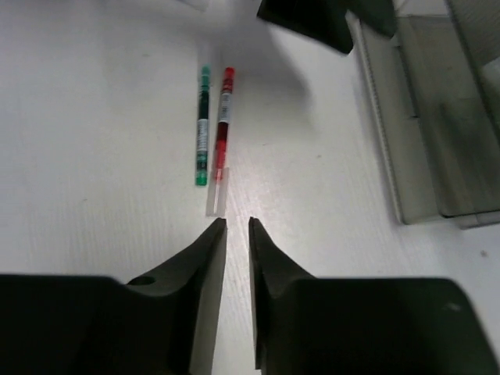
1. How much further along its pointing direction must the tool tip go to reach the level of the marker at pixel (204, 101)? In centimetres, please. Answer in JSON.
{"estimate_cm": 15.6}
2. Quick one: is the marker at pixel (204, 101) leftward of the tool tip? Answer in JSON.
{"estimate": true}
